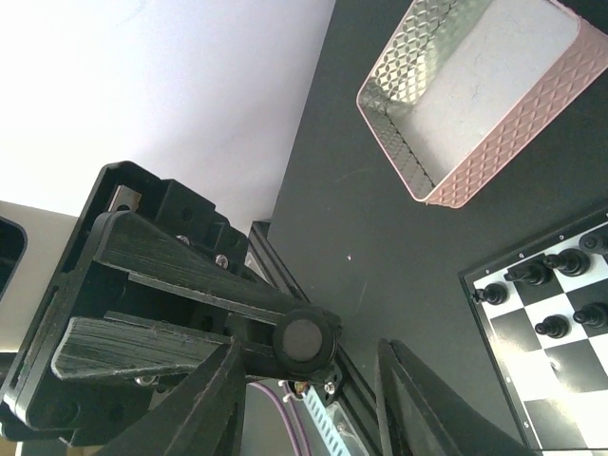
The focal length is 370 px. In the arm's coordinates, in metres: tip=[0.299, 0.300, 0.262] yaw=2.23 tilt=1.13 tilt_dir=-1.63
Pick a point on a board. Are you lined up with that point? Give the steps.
Board: pixel (554, 379)
Spot straight below the gripper: (311, 358)
Offset right in the picture ≈ -0.059 m, ignoring height (the point only appears right of the landing spot because of the viewpoint)
Offset up in the picture ≈ -0.042 m
Picture right, in the arm's axes = (cos(yaw), sin(yaw)) = (cos(2.23), sin(2.23)) = (-0.612, 0.790)
Picture up, in the arm's axes = (-sin(yaw), cos(yaw)) = (-0.790, -0.612)
Move = offset right × picture right + offset up × picture up = -0.059 × (-0.612, 0.790) + (-0.042) × (-0.790, -0.612) = (0.069, -0.021) m
Goal = tip + move = (0.299, 0.300) + (0.069, -0.021) = (0.368, 0.279) m
Distance to move = √(0.069² + (-0.021)²) = 0.072 m
Lined up (within 0.02 m)? 0.072 ≥ 0.02, so no
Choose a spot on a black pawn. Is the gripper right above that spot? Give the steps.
Black pawn: pixel (554, 327)
Spot straight below the gripper: (311, 358)
Offset right in the picture ≈ -0.053 m, ignoring height (the point only appears right of the landing spot because of the viewpoint)
Offset up in the picture ≈ -0.006 m, ignoring height (the point only appears above the landing spot because of the viewpoint)
Picture right, in the arm's axes = (cos(yaw), sin(yaw)) = (cos(2.23), sin(2.23)) = (-0.612, 0.790)
Picture up, in the arm's axes = (-sin(yaw), cos(yaw)) = (-0.790, -0.612)
Move = offset right × picture right + offset up × picture up = -0.053 × (-0.612, 0.790) + (-0.006) × (-0.790, -0.612) = (0.037, -0.038) m
Goal = tip + move = (0.299, 0.300) + (0.037, -0.038) = (0.336, 0.262) m
Distance to move = √(0.037² + (-0.038)²) = 0.053 m
Lined up (within 0.02 m)? 0.053 ≥ 0.02, so no
